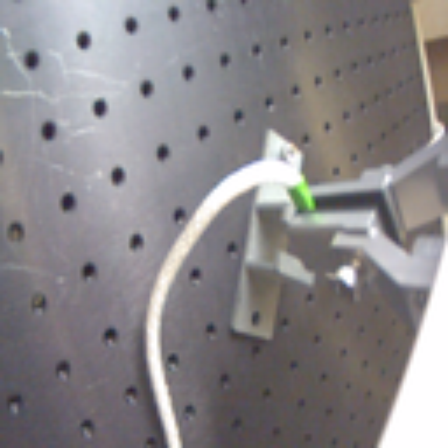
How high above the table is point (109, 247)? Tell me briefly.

It's 0 mm up.

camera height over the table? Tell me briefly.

It's 161 mm up.

